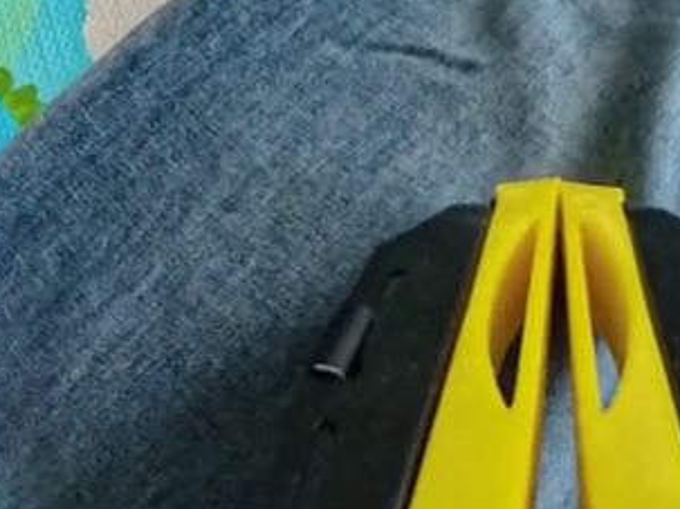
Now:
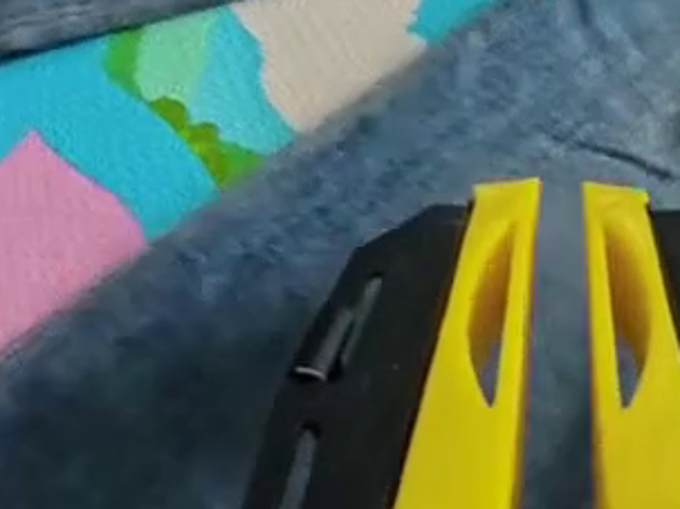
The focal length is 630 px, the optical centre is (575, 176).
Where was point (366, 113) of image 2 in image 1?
[135, 46]
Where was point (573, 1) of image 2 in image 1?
out of view
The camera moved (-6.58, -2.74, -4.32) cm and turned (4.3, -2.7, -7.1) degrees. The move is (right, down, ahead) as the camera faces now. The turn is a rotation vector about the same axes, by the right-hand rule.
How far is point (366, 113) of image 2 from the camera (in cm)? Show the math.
Match in image 1: (135, 46)
Lens distortion: too large to triangulate
Depth ≈ 26.1 cm
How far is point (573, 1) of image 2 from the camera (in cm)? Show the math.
Match in image 1: out of view, so can't triangulate
Depth ≈ 30.9 cm
